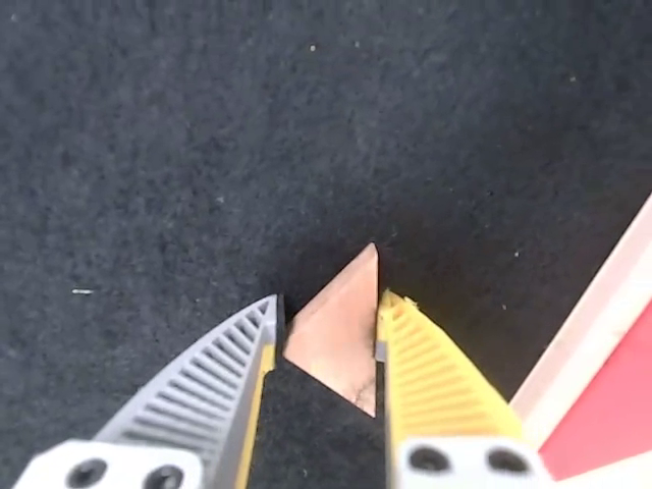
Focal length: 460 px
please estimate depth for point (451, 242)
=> 10.7 centimetres
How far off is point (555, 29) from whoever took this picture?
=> 9.2 centimetres
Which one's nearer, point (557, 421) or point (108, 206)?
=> Point (108, 206)
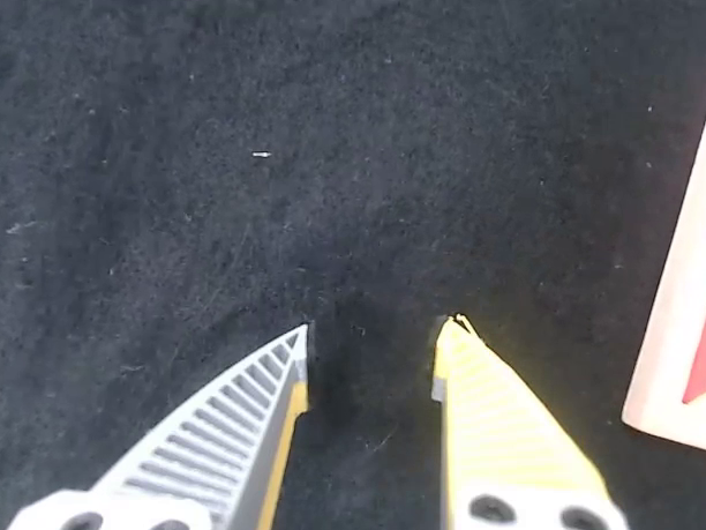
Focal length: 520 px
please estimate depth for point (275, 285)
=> 13.8 centimetres
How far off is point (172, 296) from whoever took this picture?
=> 13.5 centimetres
